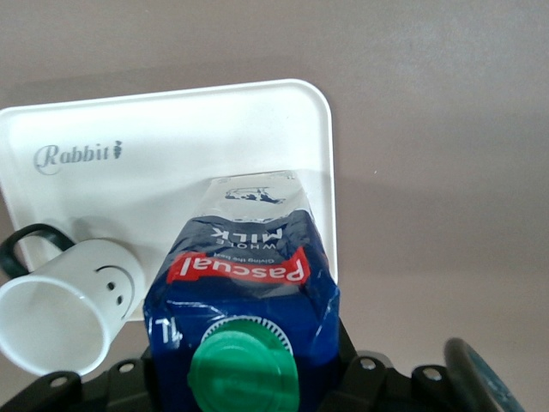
Is the point at column 235, row 250 more in the foreground than the tray @ column 171, row 145?
(A) Yes
(B) No
=> A
Is the milk @ column 244, row 275 more in the foreground than the point at column 516, row 110?
(A) No
(B) Yes
=> B
Is the point at column 226, row 93 more in the foreground than the point at column 188, row 319?
(A) No
(B) Yes
=> A
Distance between the tray @ column 171, row 145 and the milk @ column 244, row 275 please
(A) 0.065 metres
(B) 0.116 metres
(C) 0.206 metres
=> C
Report the point-to-point distance between the point at column 516, row 110 and the point at column 235, row 250.
(A) 0.286 metres
(B) 0.582 metres
=> A
Please give distance of the point at column 152, row 154 from the point at column 188, row 319.
(A) 0.057 metres
(B) 0.444 metres
(C) 0.223 metres
(D) 0.112 metres
=> C
what is distance between the point at column 226, row 93 and the point at column 87, row 369
(A) 0.254 metres
(B) 0.543 metres
=> A
